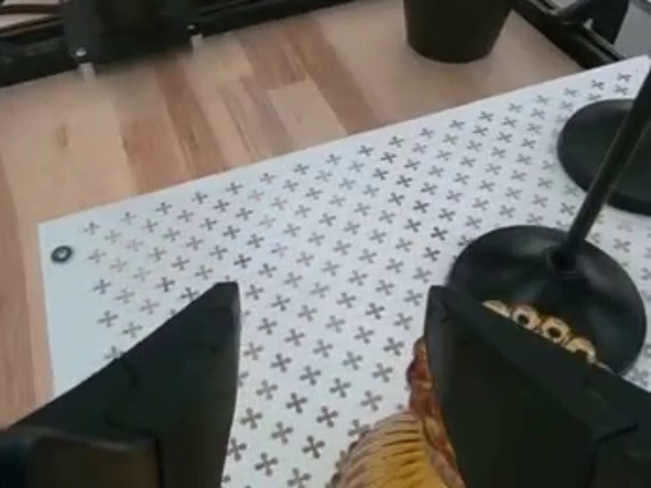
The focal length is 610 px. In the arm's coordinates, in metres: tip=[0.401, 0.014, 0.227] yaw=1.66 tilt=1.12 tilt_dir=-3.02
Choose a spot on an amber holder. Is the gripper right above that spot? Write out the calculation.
Amber holder: pixel (398, 475)
Spot straight below the gripper: (338, 486)
Gap right in the image: about 0.014 m
Gap up in the image: about -0.007 m
Image right, in the arm's axes = (cos(yaw), sin(yaw)) = (cos(1.66), sin(1.66)) = (-0.089, 0.996)
Image up, in the arm's axes = (-sin(yaw), cos(yaw)) = (-0.996, -0.089)
Move = gap right * image right + gap up * image up = 0.014 * (-0.089, 0.996) + (-0.007) * (-0.996, -0.089) = (0.006, 0.015) m
Goal = tip + move = (0.401, 0.014) + (0.006, 0.015) = (0.407, 0.029) m
Distance to move = sqrt(0.006^2 + 0.015^2) = 0.016 m
Lined up (within 0.02 m)? 0.016 < 0.02, so yes
